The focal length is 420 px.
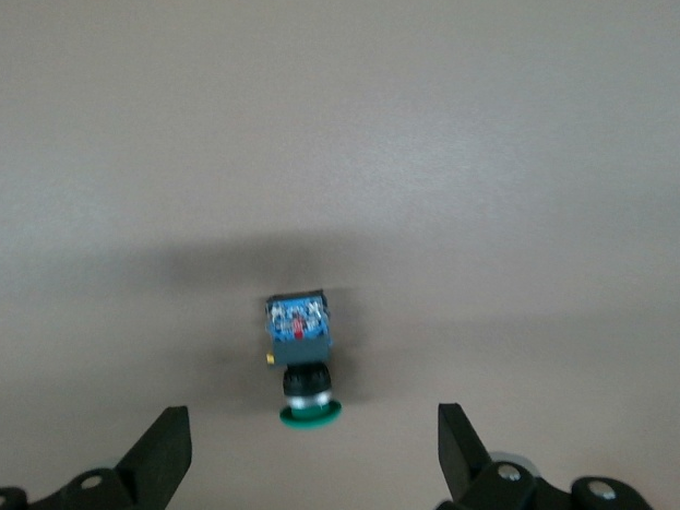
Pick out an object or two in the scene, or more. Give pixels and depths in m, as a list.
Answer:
- button [301, 360]: 0.249 m

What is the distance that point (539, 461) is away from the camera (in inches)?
10.97

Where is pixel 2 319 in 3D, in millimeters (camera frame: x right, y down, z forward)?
(-221, 42, 274)

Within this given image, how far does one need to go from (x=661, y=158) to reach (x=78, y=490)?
0.33 meters

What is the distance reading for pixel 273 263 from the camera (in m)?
0.27

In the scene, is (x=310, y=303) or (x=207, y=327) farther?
(x=207, y=327)

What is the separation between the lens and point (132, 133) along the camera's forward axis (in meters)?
0.26

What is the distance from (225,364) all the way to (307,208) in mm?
115

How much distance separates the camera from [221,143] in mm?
263

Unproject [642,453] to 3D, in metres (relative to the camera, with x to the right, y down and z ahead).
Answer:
(0.202, 0.133, 0.277)

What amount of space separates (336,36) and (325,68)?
20 mm

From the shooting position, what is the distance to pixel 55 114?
0.26 meters

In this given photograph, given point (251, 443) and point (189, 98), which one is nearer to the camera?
point (189, 98)

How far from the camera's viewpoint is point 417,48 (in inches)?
10.06

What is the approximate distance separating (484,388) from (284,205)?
0.17m

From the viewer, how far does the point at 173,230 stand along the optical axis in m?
0.27

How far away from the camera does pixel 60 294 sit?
0.27 meters
